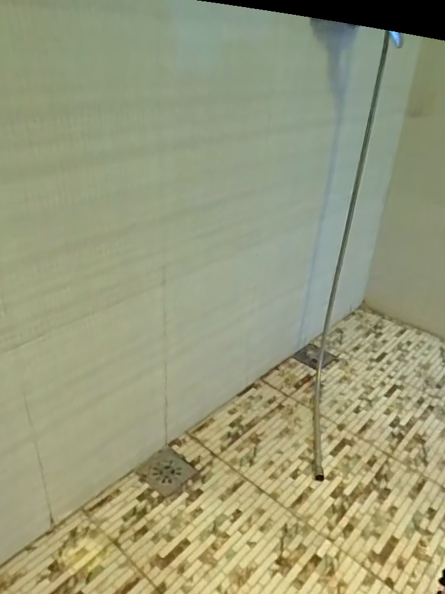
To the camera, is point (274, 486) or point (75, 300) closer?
point (75, 300)

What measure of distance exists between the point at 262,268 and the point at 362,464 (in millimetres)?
534

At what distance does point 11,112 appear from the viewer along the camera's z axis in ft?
1.895

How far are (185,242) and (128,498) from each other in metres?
0.564

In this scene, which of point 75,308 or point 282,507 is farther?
point 282,507

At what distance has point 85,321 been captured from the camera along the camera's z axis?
2.611ft

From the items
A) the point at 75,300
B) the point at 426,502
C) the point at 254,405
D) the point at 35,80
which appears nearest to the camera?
the point at 35,80

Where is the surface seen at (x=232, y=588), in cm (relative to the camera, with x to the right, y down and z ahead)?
(1.8, 53.4, 84.7)

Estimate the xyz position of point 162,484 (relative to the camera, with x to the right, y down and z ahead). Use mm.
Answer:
(-135, 423, 1043)

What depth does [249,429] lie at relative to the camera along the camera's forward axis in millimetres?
1191

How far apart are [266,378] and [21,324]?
0.801 metres

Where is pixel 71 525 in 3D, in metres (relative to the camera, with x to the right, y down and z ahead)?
(-0.309, 0.467, 0.944)

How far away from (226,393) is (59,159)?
0.795 meters

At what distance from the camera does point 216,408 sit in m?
1.233

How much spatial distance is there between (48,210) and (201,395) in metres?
0.681

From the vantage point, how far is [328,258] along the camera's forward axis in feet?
4.372

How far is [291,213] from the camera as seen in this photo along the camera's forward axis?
111.8 centimetres

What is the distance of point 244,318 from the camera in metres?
1.210

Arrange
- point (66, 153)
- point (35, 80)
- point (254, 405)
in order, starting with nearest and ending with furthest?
point (35, 80), point (66, 153), point (254, 405)

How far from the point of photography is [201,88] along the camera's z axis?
2.876 ft

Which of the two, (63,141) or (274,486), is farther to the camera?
(274,486)

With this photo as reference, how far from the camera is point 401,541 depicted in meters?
0.948

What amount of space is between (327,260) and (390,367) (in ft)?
1.301
